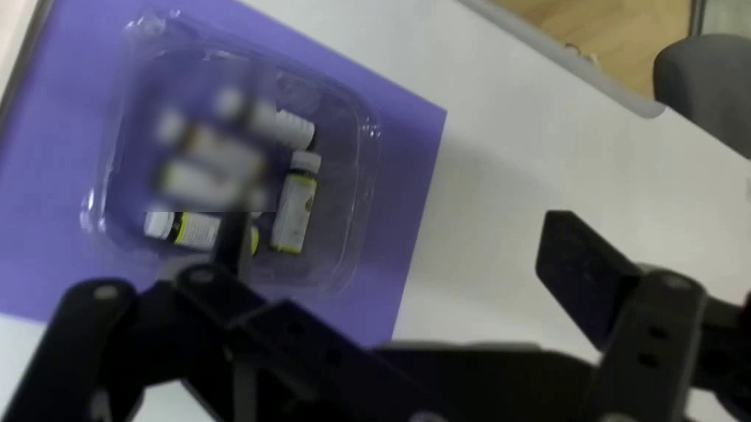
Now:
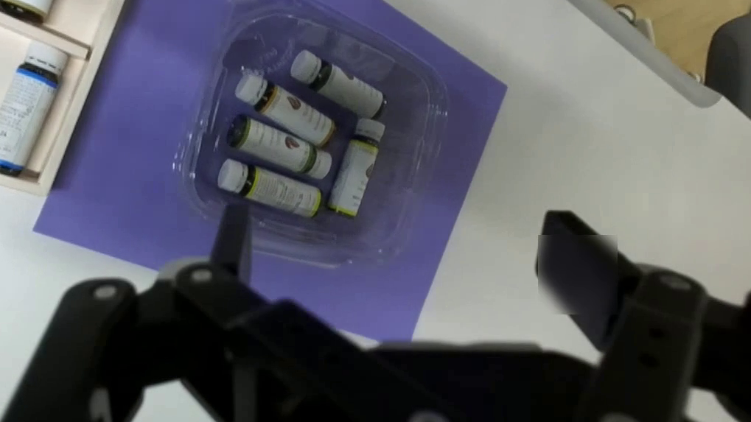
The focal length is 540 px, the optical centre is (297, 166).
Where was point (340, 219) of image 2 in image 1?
[284, 257]
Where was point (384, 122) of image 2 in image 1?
[319, 153]
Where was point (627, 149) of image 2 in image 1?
[579, 163]
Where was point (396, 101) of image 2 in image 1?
[330, 131]
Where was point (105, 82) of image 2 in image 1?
[8, 133]
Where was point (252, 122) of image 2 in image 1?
[175, 164]
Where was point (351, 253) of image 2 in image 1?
[301, 296]
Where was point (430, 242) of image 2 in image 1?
[387, 277]
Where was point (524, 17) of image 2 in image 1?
[450, 41]
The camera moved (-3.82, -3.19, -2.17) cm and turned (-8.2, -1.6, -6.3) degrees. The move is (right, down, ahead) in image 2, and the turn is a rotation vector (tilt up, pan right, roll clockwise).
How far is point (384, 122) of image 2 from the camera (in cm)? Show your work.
Match in image 1: (319, 153)
Lens distortion: small
Without the rotation = (319, 153) rotated by (8.2, 1.6, 6.3) degrees = (340, 78)
Disparity in x = 340 - 384 = -44 px
Pixels from centre = 340 - 297 = 43 px
Depth = (focal length * move right - pixels from centre * move ahead) / disparity = (540 * (-3.82) - 43 * (-2.17)) / (-44) = (-2062.8 - (-93.31)) / (-44) = -1969.49 / (-44) = 44.8 cm
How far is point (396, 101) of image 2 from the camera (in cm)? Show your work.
Match in image 1: (330, 131)
Lens distortion: small
Without the rotation = (330, 131) rotated by (8.2, 1.6, 6.3) degrees = (354, 57)
Disparity in y = 57 - 101 = -44 px
Pixels from centre = 57 - 166 = -109 px
Depth = (focal length * move down - pixels from centre * move ahead) / disparity = (540 * (-3.19) - (-109) * (-2.17)) / (-44) = (-1722.6 - 236.53) / (-44) = -1959.13 / (-44) = 44.5 cm
